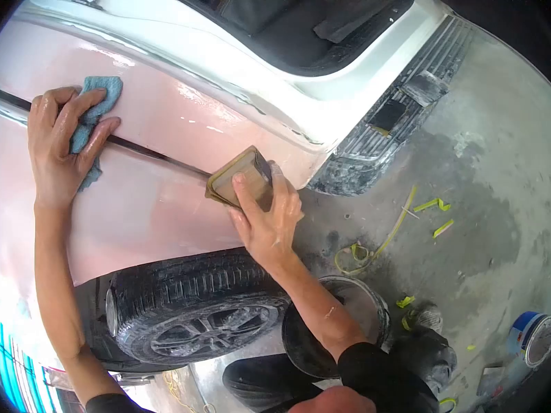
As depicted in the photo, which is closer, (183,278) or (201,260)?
(183,278)

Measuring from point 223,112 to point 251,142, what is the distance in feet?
0.185

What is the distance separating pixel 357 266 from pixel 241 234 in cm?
63.8

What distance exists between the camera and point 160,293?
421 millimetres

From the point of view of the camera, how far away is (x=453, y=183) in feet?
1.964

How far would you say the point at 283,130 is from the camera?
29.6cm

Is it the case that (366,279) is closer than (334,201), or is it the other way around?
(366,279)

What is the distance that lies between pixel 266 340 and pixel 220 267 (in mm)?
636

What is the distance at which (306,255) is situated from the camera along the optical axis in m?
0.951

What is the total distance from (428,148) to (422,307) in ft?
2.103

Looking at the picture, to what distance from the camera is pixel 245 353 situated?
3.184 feet

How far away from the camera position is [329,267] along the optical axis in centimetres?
85.9

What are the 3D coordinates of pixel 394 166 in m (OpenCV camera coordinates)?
(0.532, -0.180, 0.822)

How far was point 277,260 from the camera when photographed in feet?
1.040

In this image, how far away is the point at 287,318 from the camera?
57.1 cm

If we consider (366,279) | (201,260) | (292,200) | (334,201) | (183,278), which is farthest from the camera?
(334,201)

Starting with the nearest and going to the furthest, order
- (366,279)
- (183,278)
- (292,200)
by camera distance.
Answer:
1. (292,200)
2. (183,278)
3. (366,279)

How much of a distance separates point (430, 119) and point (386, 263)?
0.681 m

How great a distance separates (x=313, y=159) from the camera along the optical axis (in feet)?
1.286

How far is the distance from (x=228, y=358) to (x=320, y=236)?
0.940 m

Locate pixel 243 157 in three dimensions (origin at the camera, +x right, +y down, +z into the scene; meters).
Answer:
(-0.042, -0.067, 0.279)

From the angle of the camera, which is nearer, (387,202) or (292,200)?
(292,200)

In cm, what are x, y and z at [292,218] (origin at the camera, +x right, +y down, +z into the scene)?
(2.6, 1.8, 32.2)
